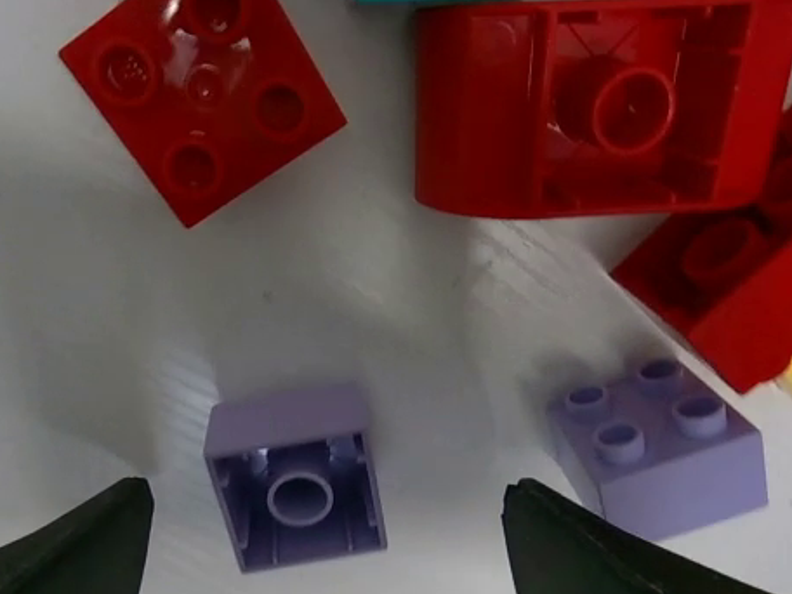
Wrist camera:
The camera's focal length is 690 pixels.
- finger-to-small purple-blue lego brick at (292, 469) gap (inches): 0.6
